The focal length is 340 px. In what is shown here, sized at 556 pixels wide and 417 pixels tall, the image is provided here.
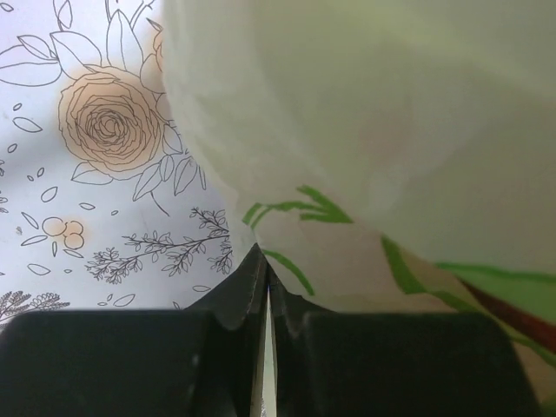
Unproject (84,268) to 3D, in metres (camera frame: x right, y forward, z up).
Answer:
(-0.083, 0.151, -0.025)

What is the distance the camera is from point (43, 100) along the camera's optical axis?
0.126 meters

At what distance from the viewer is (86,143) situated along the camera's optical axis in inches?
5.23

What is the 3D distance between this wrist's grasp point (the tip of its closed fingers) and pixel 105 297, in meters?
0.079

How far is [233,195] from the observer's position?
5.70 inches

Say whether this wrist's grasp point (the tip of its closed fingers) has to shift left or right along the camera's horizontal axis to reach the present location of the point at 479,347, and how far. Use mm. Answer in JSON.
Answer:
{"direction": "right", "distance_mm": 21}

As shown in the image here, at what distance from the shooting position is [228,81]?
130 mm

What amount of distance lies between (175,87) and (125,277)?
8.7cm

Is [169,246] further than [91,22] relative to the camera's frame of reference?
Yes

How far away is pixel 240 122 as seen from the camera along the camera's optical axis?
13.7 cm

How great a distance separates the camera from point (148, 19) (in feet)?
0.395

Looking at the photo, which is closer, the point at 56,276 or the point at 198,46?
the point at 198,46

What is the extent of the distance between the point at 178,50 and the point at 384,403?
0.129 m

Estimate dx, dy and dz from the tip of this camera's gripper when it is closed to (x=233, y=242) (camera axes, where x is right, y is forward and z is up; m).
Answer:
(-0.016, 0.005, 0.004)

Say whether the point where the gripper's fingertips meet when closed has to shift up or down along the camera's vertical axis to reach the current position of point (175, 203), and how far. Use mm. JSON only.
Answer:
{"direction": "up", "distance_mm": 21}

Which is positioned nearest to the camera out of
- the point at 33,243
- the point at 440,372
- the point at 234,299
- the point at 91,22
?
the point at 440,372

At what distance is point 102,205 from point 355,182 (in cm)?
10.8

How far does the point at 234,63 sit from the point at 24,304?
14.2 cm

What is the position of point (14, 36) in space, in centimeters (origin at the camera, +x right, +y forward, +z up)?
(-9.0, 11.8, 6.1)

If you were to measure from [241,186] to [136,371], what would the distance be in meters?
0.116

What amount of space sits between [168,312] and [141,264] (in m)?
0.130

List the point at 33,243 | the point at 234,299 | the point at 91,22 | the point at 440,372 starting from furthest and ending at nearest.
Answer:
the point at 33,243 → the point at 91,22 → the point at 234,299 → the point at 440,372

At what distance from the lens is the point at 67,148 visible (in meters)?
0.133

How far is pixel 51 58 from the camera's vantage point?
121mm

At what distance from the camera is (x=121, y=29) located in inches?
4.75

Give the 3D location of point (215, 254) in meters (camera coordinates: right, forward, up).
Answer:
(-0.026, 0.156, -0.020)

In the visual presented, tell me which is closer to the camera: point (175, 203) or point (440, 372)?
point (440, 372)
